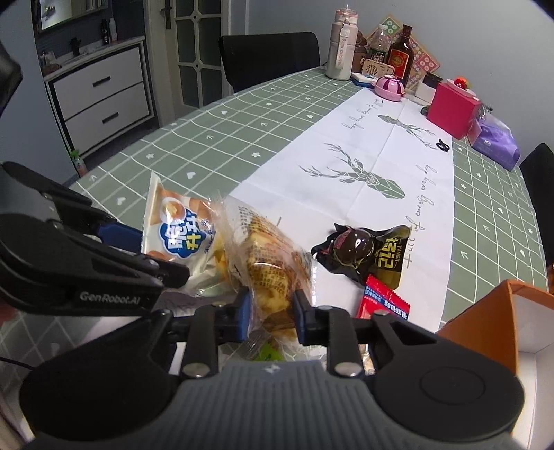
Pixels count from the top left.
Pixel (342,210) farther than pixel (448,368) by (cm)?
27.2
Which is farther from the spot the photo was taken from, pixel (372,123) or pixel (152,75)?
pixel (152,75)
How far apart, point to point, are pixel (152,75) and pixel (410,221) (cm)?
192.7
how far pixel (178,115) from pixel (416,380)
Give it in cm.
217.5
